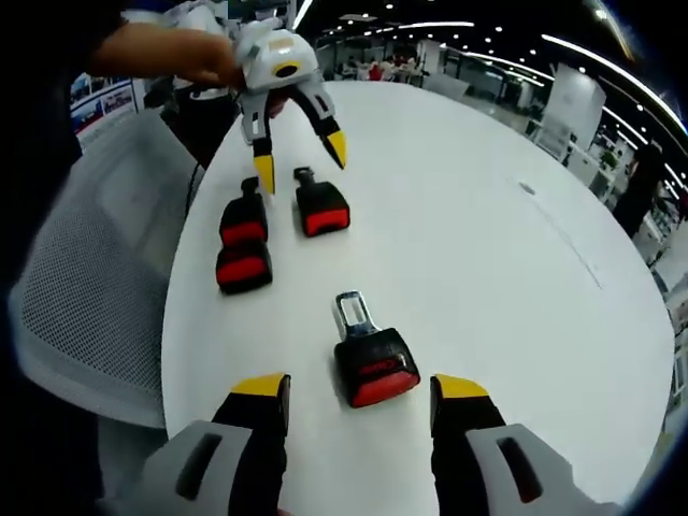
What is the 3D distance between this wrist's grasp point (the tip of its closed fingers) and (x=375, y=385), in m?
0.019

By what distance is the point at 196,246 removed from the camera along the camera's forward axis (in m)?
0.238

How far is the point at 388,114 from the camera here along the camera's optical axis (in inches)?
23.04

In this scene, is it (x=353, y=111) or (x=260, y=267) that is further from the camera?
(x=353, y=111)

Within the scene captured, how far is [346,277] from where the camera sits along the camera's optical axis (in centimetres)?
21.6

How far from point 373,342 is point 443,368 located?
0.229 feet

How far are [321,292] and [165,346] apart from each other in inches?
6.77

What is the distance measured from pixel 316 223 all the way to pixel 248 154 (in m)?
0.298

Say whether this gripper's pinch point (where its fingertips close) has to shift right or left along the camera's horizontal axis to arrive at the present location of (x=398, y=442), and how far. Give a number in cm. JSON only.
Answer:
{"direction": "right", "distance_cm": 3.1}

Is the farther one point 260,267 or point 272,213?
point 272,213

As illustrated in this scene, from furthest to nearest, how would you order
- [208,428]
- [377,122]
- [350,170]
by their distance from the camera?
[377,122] > [350,170] > [208,428]

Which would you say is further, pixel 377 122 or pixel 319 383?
pixel 377 122

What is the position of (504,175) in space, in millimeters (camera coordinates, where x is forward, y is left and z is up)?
(384, -333, 197)

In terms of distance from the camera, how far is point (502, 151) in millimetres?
494

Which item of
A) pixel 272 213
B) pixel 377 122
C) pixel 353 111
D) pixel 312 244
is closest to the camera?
pixel 312 244

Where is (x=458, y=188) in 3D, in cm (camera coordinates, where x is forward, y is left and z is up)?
(32.6, -17.4, 12.6)

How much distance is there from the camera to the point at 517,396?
0.140 metres

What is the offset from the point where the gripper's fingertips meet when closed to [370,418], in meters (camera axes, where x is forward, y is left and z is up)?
(0.015, -0.010, -0.049)

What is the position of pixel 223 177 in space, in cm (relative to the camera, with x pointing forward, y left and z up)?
(33.8, 22.6, 15.8)

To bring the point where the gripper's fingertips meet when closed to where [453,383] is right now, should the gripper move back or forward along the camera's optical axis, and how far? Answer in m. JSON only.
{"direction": "back", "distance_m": 0.039}

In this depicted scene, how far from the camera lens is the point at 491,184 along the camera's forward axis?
1.145ft

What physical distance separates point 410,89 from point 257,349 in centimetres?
154.7

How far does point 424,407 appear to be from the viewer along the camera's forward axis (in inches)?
5.67

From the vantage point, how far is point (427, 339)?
0.589 feet

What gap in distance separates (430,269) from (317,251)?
0.118 metres

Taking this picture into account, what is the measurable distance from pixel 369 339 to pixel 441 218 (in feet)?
0.646

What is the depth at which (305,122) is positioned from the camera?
518 mm
